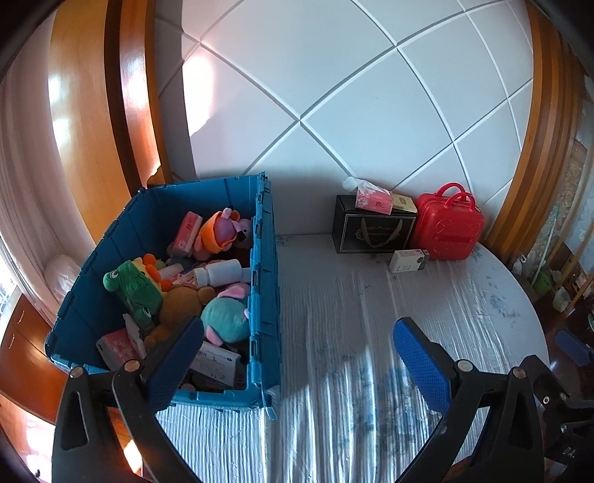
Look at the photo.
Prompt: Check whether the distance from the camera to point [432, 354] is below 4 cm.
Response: no

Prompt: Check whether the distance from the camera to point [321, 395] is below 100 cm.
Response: yes

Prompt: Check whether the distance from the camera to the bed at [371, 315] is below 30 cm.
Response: no

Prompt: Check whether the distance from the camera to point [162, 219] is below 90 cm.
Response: yes

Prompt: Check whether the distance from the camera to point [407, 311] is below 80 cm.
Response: yes

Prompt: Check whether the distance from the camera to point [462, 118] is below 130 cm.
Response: yes

